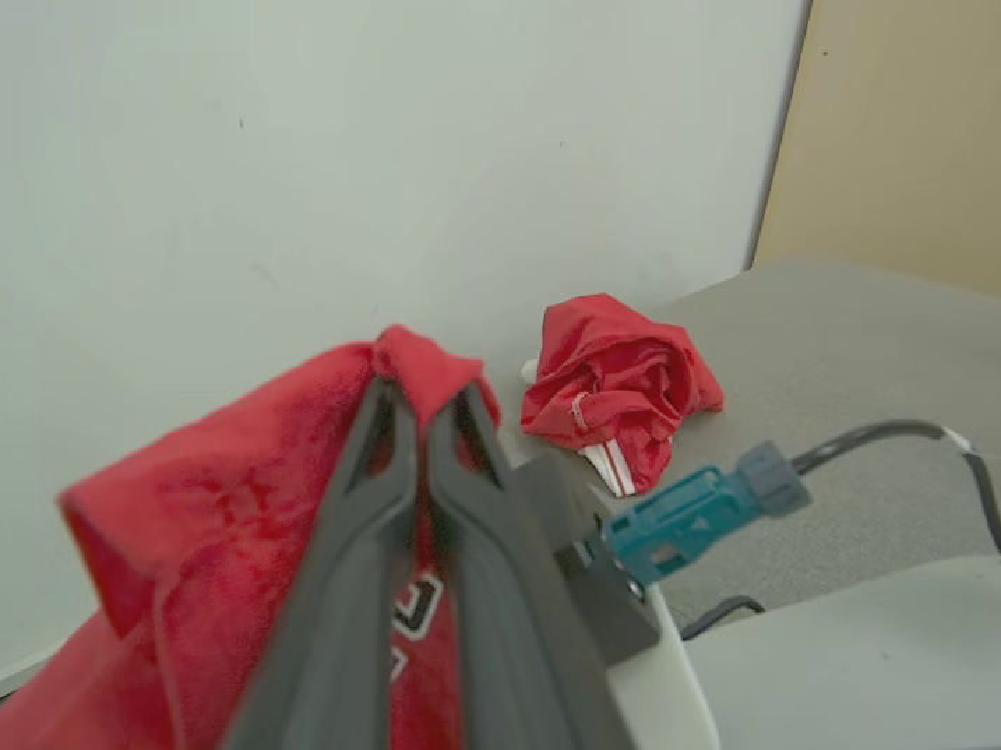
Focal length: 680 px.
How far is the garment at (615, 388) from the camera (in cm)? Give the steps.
Physical size: about 14.5 cm
Edges: (542, 337), (675, 429)
Size in the image = sqrt((675 - 542)^2 + (429 - 337)^2) = 162 px
Distance = focal length * physical size / size in the image = 680 * 14.5 / 162 = 60.9 cm
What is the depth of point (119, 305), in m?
0.669
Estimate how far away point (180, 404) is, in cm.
74.8
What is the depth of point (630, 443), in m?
0.553
